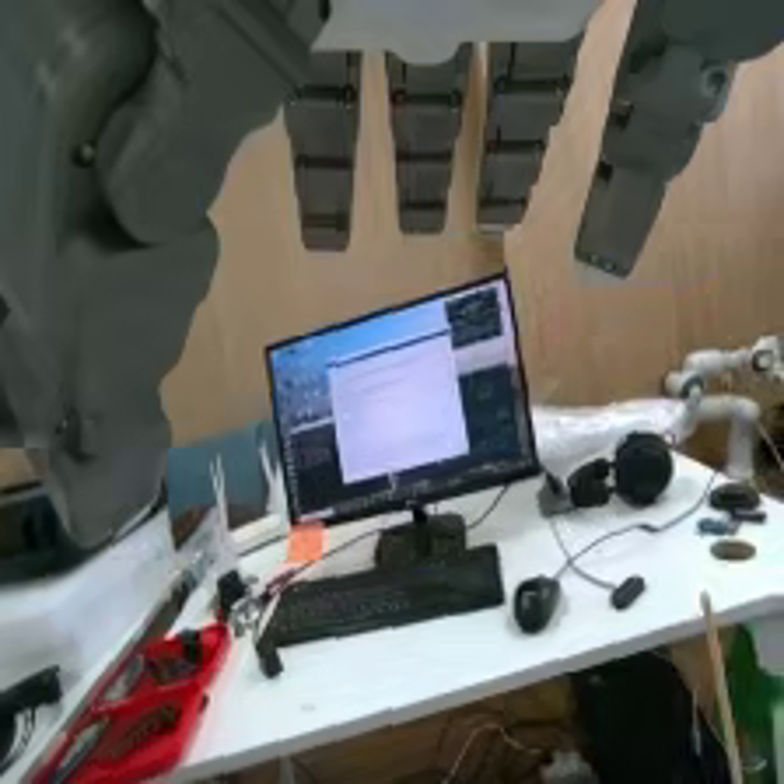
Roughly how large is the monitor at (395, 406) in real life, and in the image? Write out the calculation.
Physical size: about 53.3 cm
Edge pixels: (278, 436), (523, 375)
Apparent size = sqrt((523 - 278)^2 + (436 - 375)^2) = 252 px
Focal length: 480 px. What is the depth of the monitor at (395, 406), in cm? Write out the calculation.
Depth = focal length * physical size / apparent size = 480 * 53.3 / 252 = 101.5 cm
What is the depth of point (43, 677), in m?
0.86
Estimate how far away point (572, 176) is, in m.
2.43
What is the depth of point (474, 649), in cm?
71.6
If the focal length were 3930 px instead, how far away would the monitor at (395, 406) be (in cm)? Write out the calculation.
Depth = focal length * physical size / apparent size = 3930 * 53.3 / 252 = 831.2 cm
